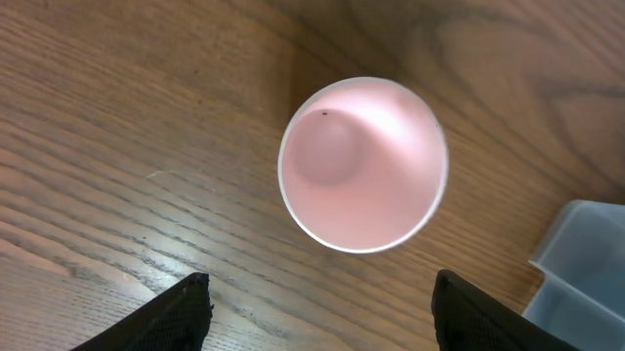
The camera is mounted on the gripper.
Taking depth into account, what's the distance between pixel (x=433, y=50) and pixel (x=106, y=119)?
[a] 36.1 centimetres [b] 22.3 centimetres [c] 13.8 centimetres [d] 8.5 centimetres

[b] 22.3 centimetres

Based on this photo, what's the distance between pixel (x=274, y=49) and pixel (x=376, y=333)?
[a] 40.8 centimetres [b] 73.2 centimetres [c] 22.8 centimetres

[c] 22.8 centimetres

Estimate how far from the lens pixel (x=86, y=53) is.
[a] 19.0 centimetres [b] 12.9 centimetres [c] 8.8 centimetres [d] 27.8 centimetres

[a] 19.0 centimetres

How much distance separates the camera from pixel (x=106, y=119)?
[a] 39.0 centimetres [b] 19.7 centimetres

[b] 19.7 centimetres

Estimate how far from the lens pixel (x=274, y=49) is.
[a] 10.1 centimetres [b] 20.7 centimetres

[b] 20.7 centimetres

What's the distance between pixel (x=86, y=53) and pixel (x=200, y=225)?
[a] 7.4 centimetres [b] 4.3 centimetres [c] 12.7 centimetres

[c] 12.7 centimetres

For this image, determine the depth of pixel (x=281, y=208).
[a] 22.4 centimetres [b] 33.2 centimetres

[a] 22.4 centimetres

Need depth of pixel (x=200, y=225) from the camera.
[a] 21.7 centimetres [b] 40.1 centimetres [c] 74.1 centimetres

[a] 21.7 centimetres

